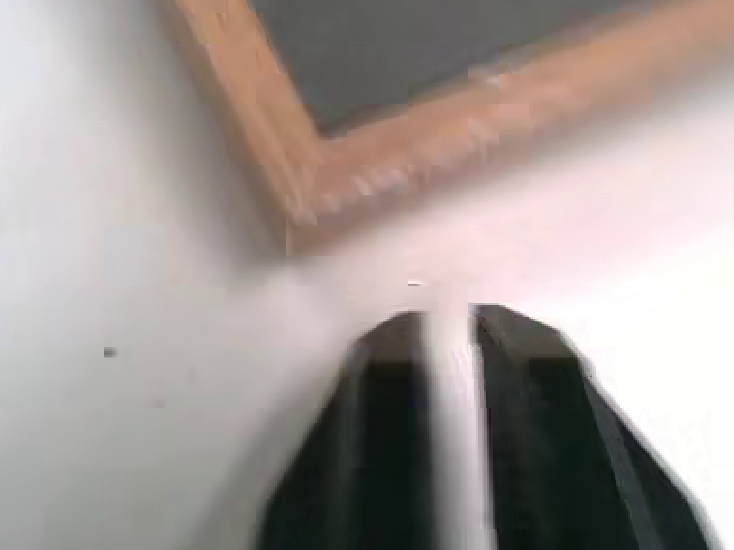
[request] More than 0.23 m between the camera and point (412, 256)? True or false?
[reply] False.
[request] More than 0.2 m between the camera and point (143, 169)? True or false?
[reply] False.
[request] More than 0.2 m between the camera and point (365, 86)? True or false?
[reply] False.
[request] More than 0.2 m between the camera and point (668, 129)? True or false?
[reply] False.
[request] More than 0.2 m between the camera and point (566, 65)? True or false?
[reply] False.
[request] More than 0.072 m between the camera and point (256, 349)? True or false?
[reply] True.
